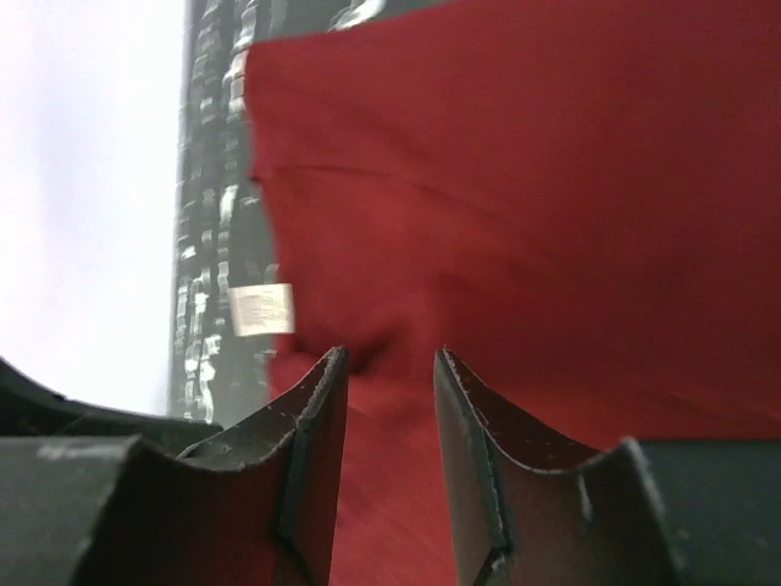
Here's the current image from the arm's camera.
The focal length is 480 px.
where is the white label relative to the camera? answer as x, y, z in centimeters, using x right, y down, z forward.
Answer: (-8.1, 0.6, 28.9)
